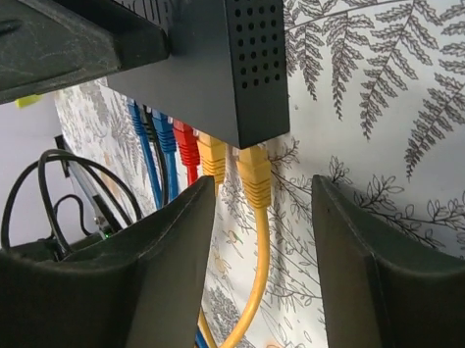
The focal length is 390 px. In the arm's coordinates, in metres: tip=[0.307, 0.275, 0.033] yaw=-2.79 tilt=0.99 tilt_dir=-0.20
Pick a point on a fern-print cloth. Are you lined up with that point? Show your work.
Fern-print cloth: pixel (433, 12)
Where the gripper would land, going straight down: (299, 169)
Offset right in the image ≈ 0.048 m
Offset up in the image ≈ 0.068 m
Image right, in the arm's axes = (cos(yaw), sin(yaw)) = (cos(-2.79), sin(-2.79)) = (-0.939, -0.344)
Image up, in the arm's axes = (-sin(yaw), cos(yaw)) = (0.344, -0.939)
Move = offset right · image right + offset up · image up = 0.048 · (-0.939, -0.344) + 0.068 · (0.344, -0.939) = (-0.022, -0.080) m
Goal = tip + move = (0.307, 0.275) + (-0.022, -0.080) = (0.285, 0.195) m
Distance to move = √((-0.022)² + (-0.080)²) = 0.083 m
Lined up (within 0.02 m)? 0.083 ≥ 0.02, so no
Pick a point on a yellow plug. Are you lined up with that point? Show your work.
Yellow plug: pixel (253, 164)
Where the gripper would land, going straight down: (299, 169)
Offset right in the image ≈ -0.010 m
Offset up in the image ≈ 0.004 m
Image right, in the arm's axes = (cos(yaw), sin(yaw)) = (cos(-2.79), sin(-2.79)) = (-0.939, -0.344)
Image up, in the arm's axes = (-sin(yaw), cos(yaw)) = (0.344, -0.939)
Move = offset right · image right + offset up · image up = -0.010 · (-0.939, -0.344) + 0.004 · (0.344, -0.939) = (0.011, 0.000) m
Goal = tip + move = (0.307, 0.275) + (0.011, 0.000) = (0.318, 0.275) m
Distance to move = √(0.011² + 0.000²) = 0.011 m
Lined up (within 0.02 m)? 0.011 < 0.02, so yes
